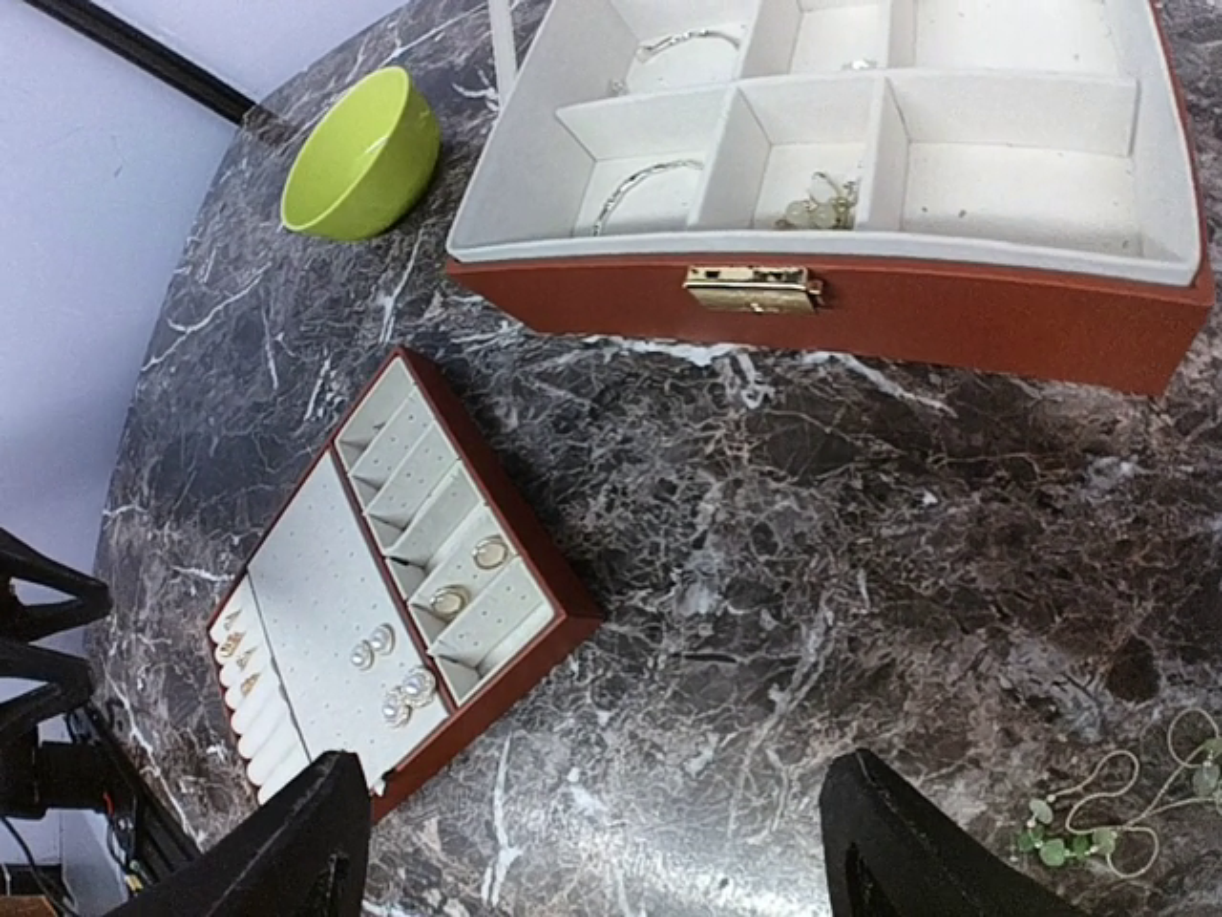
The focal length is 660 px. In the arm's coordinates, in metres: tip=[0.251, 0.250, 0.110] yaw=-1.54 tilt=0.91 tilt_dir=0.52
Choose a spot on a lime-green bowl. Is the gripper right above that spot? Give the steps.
Lime-green bowl: at (396, 134)
Where the gripper would land: (778, 731)
Offset right in the picture ≈ -0.151 m
Offset up in the picture ≈ 0.274 m
Picture right, in the arm's axes = (cos(yaw), sin(yaw)) = (cos(-1.54), sin(-1.54)) = (0.031, -1.000)
Picture up, in the arm's axes = (-sin(yaw), cos(yaw)) = (1.000, 0.031)
Move = offset right × picture right + offset up × picture up = -0.151 × (0.031, -1.000) + 0.274 × (1.000, 0.031) = (0.269, 0.159) m
New position = tip + move = (0.251, 0.250) + (0.269, 0.159) = (0.520, 0.409) m
Distance to move = √(0.269² + 0.159²) = 0.312 m
Lined up (within 0.02 m)? 0.312 ≥ 0.02, so no
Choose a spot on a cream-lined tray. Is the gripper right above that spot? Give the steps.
Cream-lined tray: at (405, 539)
Where the gripper would land: (778, 731)
Offset right in the picture ≈ -0.137 m
Offset up in the picture ≈ 0.070 m
Picture right, in the arm's axes = (cos(yaw), sin(yaw)) = (cos(-1.54), sin(-1.54)) = (0.031, -1.000)
Picture up, in the arm's axes = (-sin(yaw), cos(yaw)) = (1.000, 0.031)
Move = offset right × picture right + offset up × picture up = -0.137 × (0.031, -1.000) + 0.070 × (1.000, 0.031) = (0.066, 0.139) m
New position = tip + move = (0.251, 0.250) + (0.066, 0.139) = (0.317, 0.389) m
Distance to move = √(0.066² + 0.139²) = 0.154 m
Lined up (within 0.02 m)? 0.154 ≥ 0.02, so no
